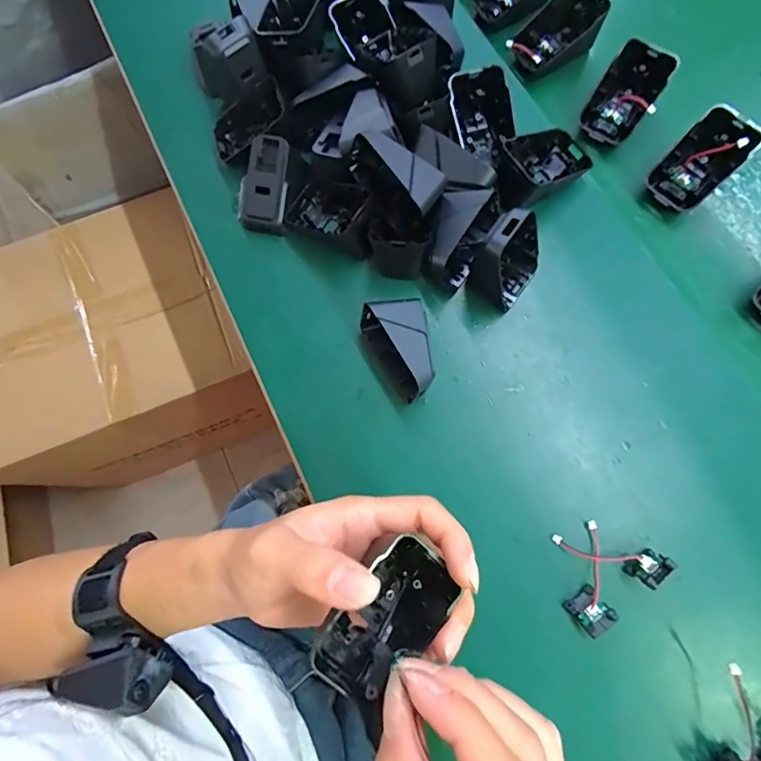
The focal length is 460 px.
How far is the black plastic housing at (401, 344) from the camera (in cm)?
31.2
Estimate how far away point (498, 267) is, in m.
0.288
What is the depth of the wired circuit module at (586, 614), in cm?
27.7
